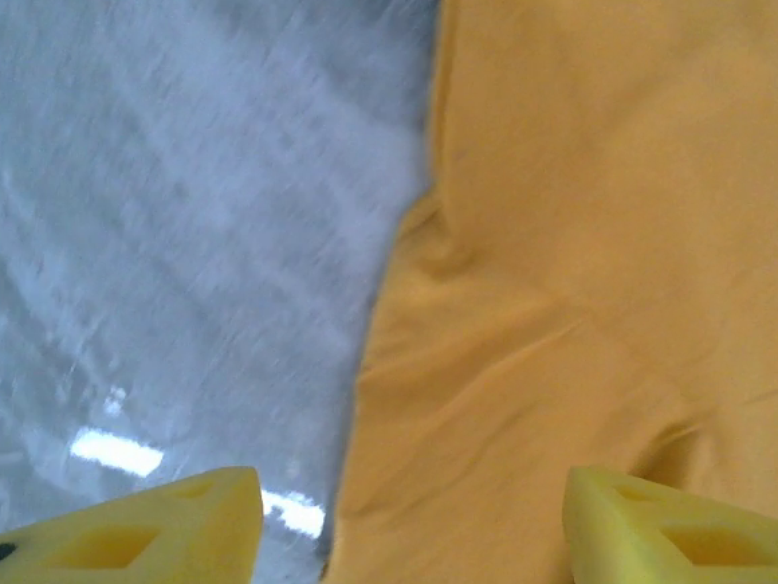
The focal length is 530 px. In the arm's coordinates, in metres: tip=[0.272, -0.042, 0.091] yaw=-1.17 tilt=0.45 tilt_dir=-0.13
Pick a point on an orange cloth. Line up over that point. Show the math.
Orange cloth: pixel (605, 296)
Where the gripper would land: (357, 396)
Error right in the picture ≈ 0.083 m
Error up in the picture ≈ 0.030 m
Picture right, in the arm's axes = (cos(yaw), sin(yaw)) = (cos(-1.17), sin(-1.17)) = (0.390, -0.921)
Picture up, in the arm's axes = (-sin(yaw), cos(yaw)) = (0.921, 0.390)
Move = error right × picture right + error up × picture up = 0.083 × (0.390, -0.921) + 0.030 × (0.921, 0.390) = (0.060, -0.065) m
Goal = tip + move = (0.272, -0.042) + (0.060, -0.065) = (0.332, -0.107) m
Length of the move = √(0.060² + (-0.065)²) = 0.088 m
Lined up before the move (within 0.02 m)? 0.088 ≥ 0.02, so no
